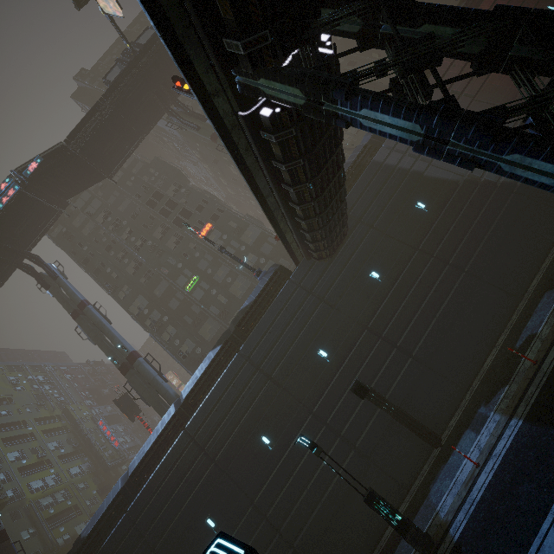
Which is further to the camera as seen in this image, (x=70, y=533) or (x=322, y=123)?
(x=70, y=533)

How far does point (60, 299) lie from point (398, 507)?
35.0m

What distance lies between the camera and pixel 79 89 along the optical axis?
180ft

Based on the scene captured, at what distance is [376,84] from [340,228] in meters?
20.6

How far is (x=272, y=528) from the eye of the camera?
15094 mm

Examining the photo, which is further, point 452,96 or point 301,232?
point 301,232

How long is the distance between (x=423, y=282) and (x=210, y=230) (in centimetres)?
2511

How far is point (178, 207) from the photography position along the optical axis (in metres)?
36.9

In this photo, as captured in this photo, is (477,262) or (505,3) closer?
(477,262)

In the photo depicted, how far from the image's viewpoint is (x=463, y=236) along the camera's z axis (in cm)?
1719

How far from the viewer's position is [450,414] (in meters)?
14.7

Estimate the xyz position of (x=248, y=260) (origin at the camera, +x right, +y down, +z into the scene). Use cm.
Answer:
(-323, -194, 3181)

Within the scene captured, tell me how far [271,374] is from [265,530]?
802 cm

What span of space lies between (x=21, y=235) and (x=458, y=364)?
4222 cm

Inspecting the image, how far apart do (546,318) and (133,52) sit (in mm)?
41030

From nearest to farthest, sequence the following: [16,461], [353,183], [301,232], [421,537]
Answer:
[421,537] < [301,232] < [353,183] < [16,461]

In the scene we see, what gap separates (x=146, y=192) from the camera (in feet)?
128

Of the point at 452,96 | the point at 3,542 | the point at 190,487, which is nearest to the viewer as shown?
the point at 452,96

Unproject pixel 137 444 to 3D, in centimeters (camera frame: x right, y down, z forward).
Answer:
(-3025, 3624, 5994)

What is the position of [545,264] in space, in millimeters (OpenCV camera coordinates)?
(14714, -687, 15164)

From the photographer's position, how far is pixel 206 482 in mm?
16609

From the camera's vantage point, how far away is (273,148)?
9234 millimetres

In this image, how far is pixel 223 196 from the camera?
62031 mm
